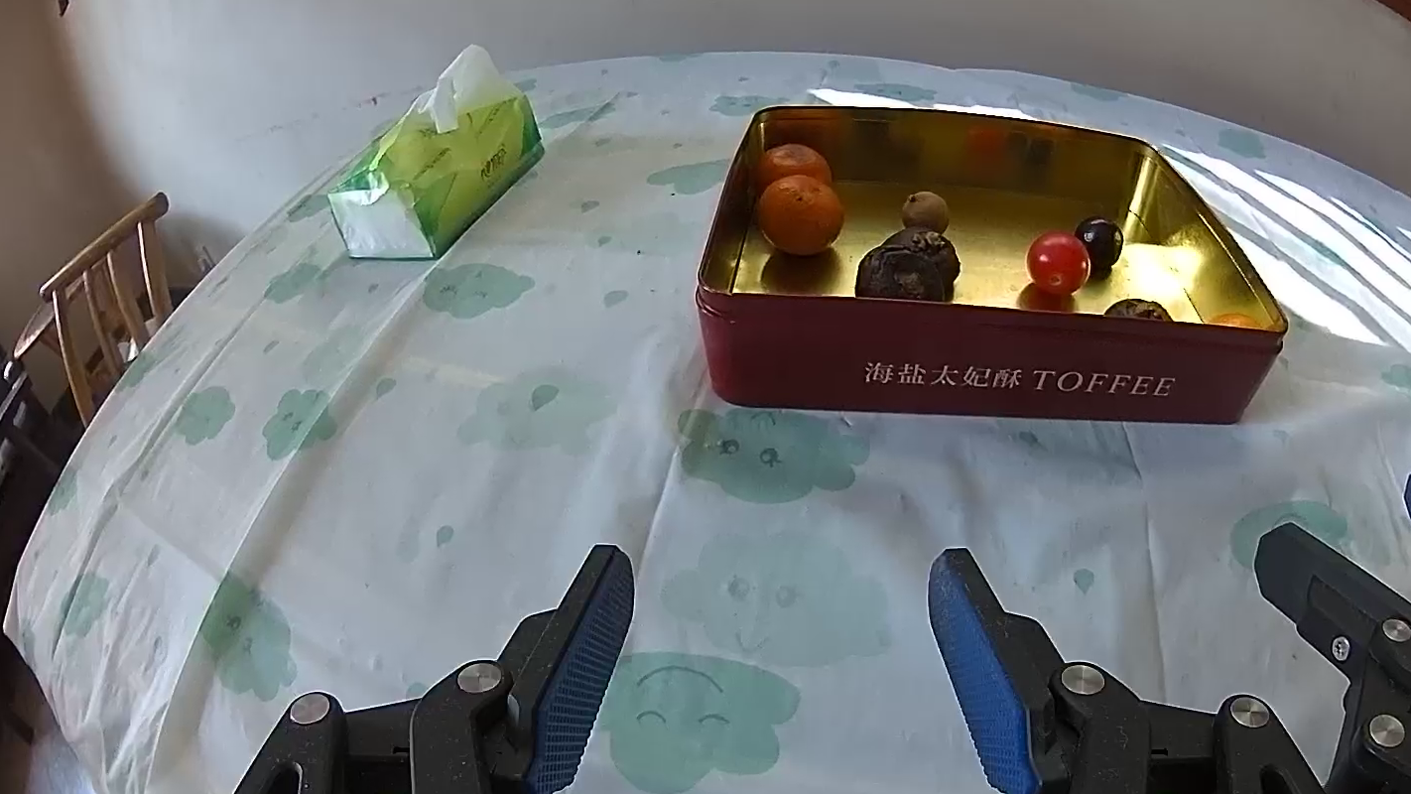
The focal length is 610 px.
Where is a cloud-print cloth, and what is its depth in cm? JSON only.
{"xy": [341, 471], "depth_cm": 21.6}
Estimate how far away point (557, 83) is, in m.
0.53
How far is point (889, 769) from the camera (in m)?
0.14
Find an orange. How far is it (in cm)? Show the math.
Position in the image: (800, 211)
Edges: (770, 184), (829, 244)
Apparent size = sqrt((829 - 770)^2 + (244 - 184)^2) = 84 px
Actual size ≈ 4.0 cm
Distance = focal length * actual size / apparent size = 610 * 4.0 / 84 = 29.0 cm
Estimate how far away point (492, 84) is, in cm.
33.4
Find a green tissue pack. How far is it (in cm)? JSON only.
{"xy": [425, 181], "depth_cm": 30.0}
